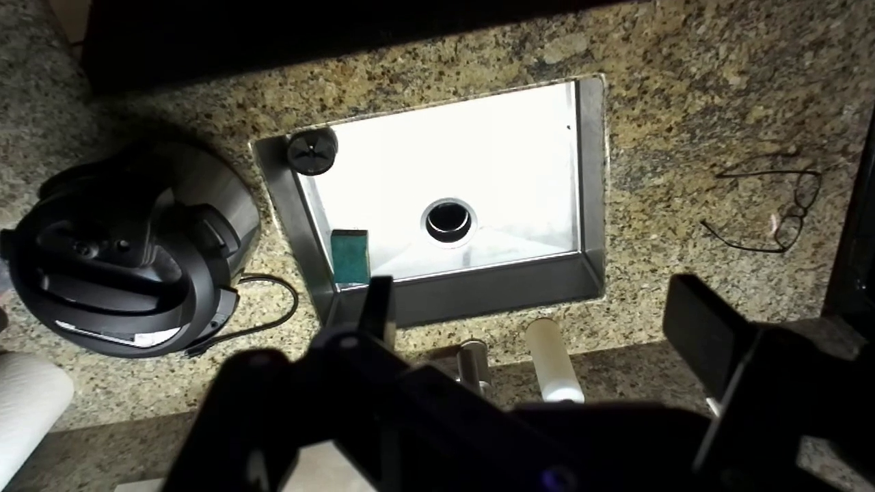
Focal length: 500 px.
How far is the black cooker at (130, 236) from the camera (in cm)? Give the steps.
True span ≈ 24.3 cm
Edges: (101, 159), (174, 352)
Span in the image = √((174 - 101)² + (352 - 159)²) = 206 px
Distance from the camera = focal length · true span / span in the image = 500 · 24.3 / 206 = 59.0 cm
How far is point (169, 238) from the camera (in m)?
0.559
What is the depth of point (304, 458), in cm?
80.8
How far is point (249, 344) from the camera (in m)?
0.937
